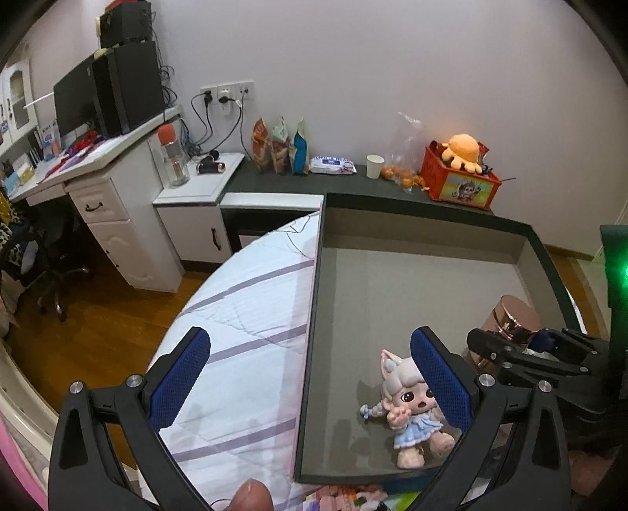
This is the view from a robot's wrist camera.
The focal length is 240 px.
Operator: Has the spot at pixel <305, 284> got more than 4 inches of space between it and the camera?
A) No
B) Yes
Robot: B) Yes
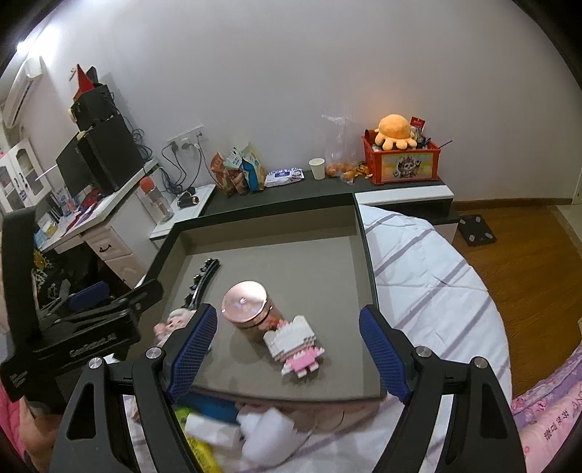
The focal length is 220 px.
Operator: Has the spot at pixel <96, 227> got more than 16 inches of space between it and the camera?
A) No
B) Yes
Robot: B) Yes
